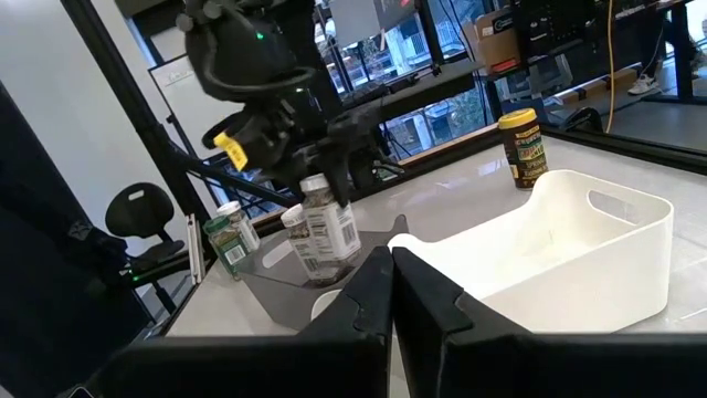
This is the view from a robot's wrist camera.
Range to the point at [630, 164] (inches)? Roughly 18.8 in
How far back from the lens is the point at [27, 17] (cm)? Roughly 194.5 cm
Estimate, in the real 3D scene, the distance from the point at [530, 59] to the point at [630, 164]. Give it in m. Roughly 2.015 m
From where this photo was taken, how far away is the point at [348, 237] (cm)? Roughly 39.1 cm
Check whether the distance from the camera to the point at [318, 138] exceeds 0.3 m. Yes
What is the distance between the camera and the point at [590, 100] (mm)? Roughly 3074 mm
